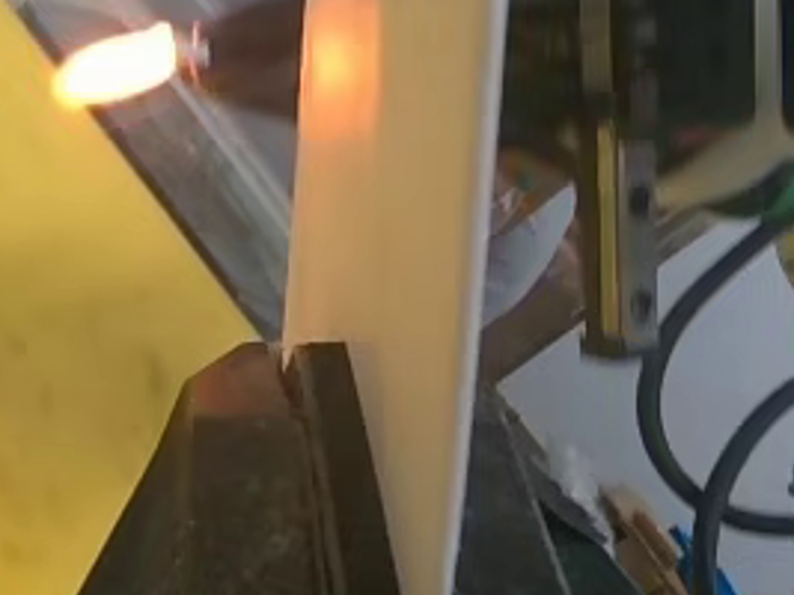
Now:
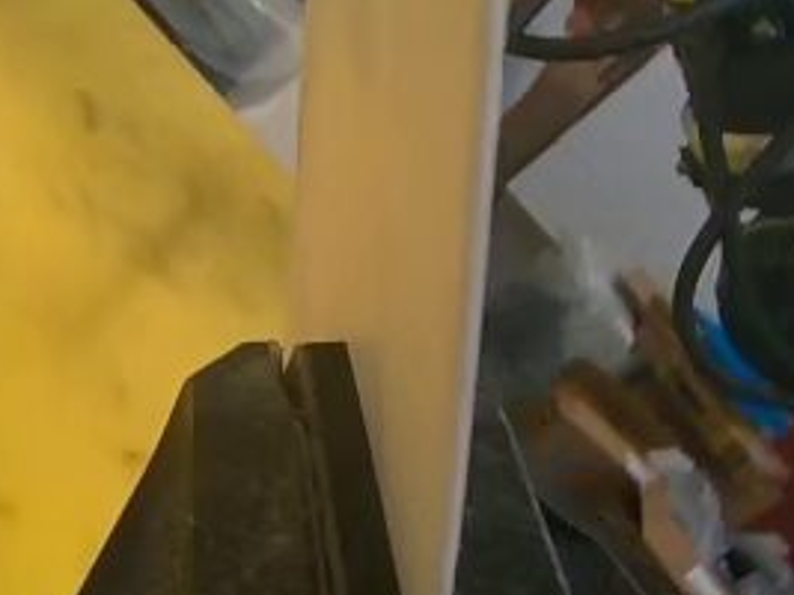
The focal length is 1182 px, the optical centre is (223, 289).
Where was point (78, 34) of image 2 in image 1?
[147, 291]
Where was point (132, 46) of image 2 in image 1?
[193, 301]
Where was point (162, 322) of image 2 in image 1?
out of view
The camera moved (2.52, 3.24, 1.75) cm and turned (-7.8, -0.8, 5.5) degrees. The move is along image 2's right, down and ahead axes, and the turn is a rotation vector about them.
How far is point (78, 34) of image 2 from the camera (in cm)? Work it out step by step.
Same point in image 1: (147, 291)
Lens distortion: small
Corrected for the turn = (147, 291) rotated by (7.8, 0.8, -5.5) degrees = (156, 136)
Shift in y = 136 - 34 = 102 px
Pixels from centre = 136 - 289 = -153 px
Depth = (focal length · move down - pixels from centre · move ahead) / shift = (1182 · 3.24 - (-153) · 1.75) / 102 = (3829.68 - (-267.75)) / 102 = 4097.43 / 102 = 40.2 cm
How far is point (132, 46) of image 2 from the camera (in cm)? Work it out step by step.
Same point in image 1: (193, 301)
Lens distortion: small
Corrected for the turn = (193, 301) rotated by (7.8, 0.8, -5.5) degrees = (203, 142)
Shift in y = 142 - 46 = 96 px
Pixels from centre = 142 - 289 = -147 px
Depth = (focal length · move down - pixels from centre · move ahead) / shift = (1182 · 3.24 - (-147) · 1.75) / 96 = (3829.68 - (-257.25)) / 96 = 4086.93 / 96 = 42.6 cm
